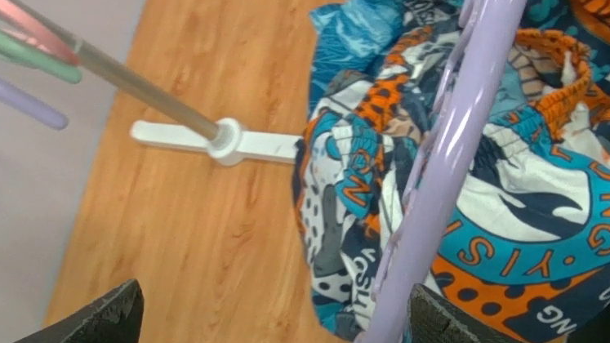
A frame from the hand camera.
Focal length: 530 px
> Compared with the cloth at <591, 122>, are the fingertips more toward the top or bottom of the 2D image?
Bottom.
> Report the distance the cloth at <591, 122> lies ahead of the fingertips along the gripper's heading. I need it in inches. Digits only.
8.6
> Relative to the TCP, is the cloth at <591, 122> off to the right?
Yes.
